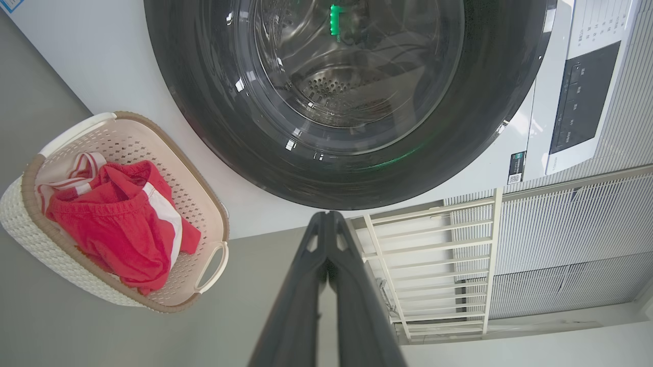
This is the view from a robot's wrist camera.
Tell me how far into the scene the point at column 291, row 195 sits, measured from the camera. Roughly is fine.
0.44 metres

Can you measure the point at column 273, row 212 to the point at column 291, row 195? Roughly is fine.
0.09 metres

Distance from the point at column 510, row 152 to the point at column 120, row 75? Roughly is fine.
0.65 metres

distance camera the point at column 432, row 193
Roughly is fine.
0.46 metres

What's the camera depth reading for the point at column 120, row 75? Roughly is fine.
0.38 metres

What's the camera depth reading for the point at column 510, row 152? Roughly is fine.
0.41 metres

